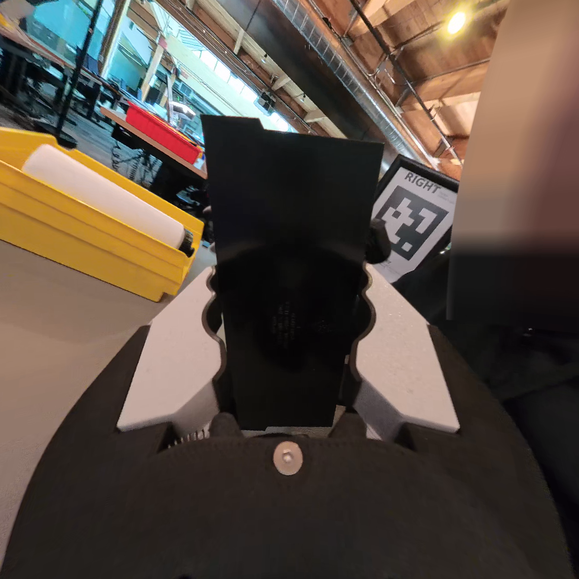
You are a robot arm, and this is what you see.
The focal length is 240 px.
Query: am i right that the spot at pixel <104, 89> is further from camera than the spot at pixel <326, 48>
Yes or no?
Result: yes
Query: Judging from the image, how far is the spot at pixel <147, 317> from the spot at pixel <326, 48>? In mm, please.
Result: 4117
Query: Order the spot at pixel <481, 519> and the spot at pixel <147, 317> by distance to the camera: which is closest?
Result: spot at pixel <481, 519>
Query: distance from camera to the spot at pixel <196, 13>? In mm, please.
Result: 4916
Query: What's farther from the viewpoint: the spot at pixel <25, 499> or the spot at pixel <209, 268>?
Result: spot at pixel <209, 268>
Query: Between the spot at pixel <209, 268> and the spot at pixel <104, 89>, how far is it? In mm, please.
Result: 6576
